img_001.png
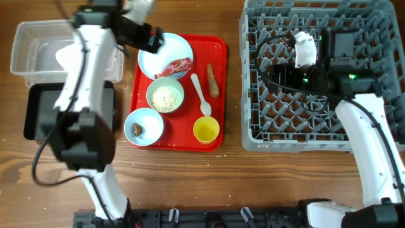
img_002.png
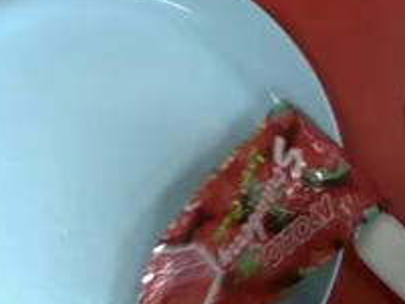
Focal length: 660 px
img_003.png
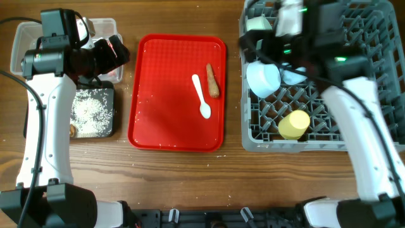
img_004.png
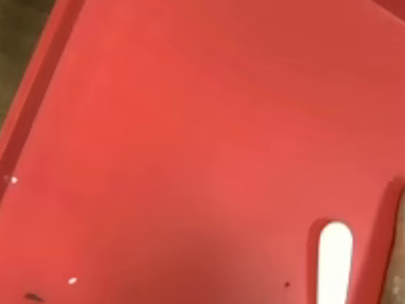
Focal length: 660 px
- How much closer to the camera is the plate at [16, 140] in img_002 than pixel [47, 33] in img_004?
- 5.4 centimetres
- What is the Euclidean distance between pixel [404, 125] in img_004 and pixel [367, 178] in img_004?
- 4.2 centimetres
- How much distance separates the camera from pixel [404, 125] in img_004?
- 41.5 centimetres
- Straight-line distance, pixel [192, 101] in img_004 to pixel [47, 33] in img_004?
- 8.5 centimetres
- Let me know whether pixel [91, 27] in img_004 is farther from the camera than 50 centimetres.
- nope
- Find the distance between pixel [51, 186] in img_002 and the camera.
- 25.4 centimetres
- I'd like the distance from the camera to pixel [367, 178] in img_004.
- 40.2 centimetres
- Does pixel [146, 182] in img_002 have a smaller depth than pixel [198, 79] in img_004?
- yep
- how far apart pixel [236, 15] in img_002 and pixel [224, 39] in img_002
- 1.1 centimetres
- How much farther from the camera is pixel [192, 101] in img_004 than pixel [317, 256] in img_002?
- 9.9 centimetres
